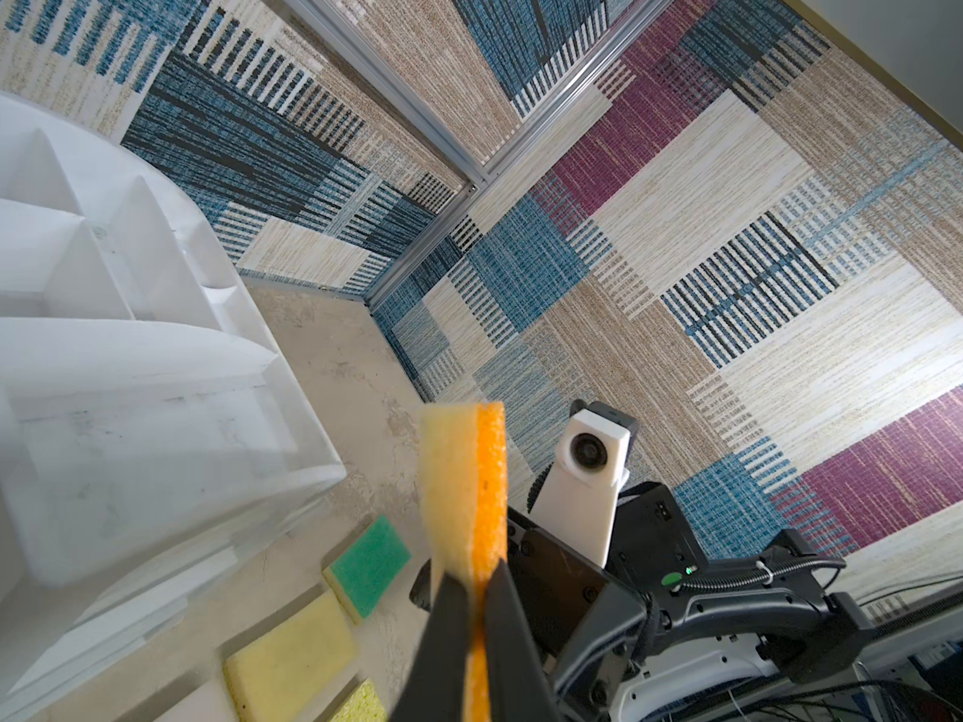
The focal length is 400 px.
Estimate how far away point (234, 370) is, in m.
0.263
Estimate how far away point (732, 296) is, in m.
0.718
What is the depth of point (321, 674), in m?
0.392
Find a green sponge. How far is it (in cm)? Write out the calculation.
Position in the image: (363, 573)
Edge pixels: (348, 548), (387, 587)
Size in the image = √((387 − 348)² + (587 − 548)²) = 55 px
Physical size ≈ 6.9 cm
Distance from the camera = focal length × physical size / size in the image = 400 × 6.9 / 55 = 50.2 cm
